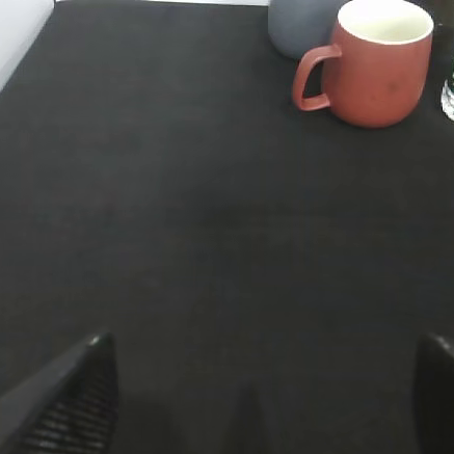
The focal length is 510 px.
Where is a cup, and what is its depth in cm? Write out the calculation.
Location: (374, 56)
Edges: (324, 46), (425, 76)
Span in pixels = √((425 - 324)² + (76 - 46)²) = 105 px
Real span ≈ 8.5 cm
Depth = focal length · real span / span in pixels = 510 · 8.5 / 105 = 41.3 cm
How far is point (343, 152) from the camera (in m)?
0.43
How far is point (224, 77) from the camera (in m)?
0.50
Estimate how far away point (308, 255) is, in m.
0.36
